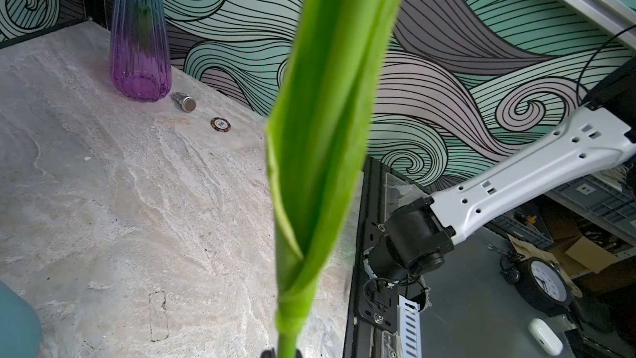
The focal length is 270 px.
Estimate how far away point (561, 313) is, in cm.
58.1
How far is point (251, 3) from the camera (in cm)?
55.7
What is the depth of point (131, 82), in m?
0.497
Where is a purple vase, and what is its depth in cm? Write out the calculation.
Position in the image: (140, 59)
Edges: (111, 31), (165, 31)
Apparent size = 165 - 111 = 54 px
Actual size ≈ 8.6 cm
Depth = focal length * actual size / apparent size = 270 * 8.6 / 54 = 43.0 cm
